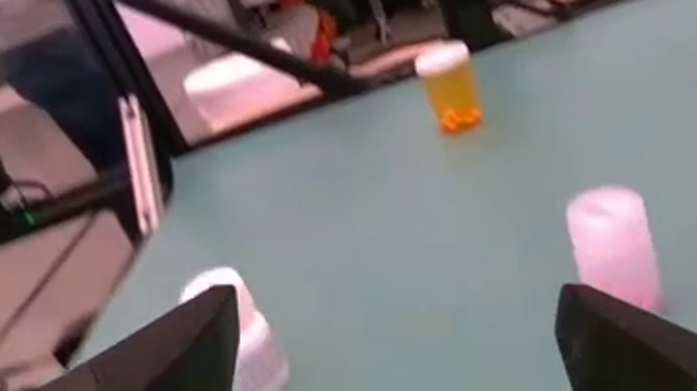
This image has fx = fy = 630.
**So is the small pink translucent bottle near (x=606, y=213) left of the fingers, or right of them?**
Right

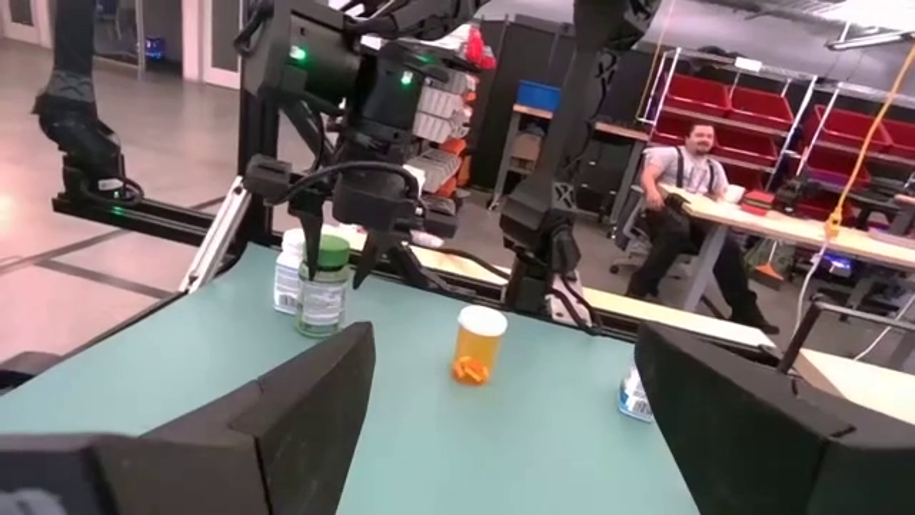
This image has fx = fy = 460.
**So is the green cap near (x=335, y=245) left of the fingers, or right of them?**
Left

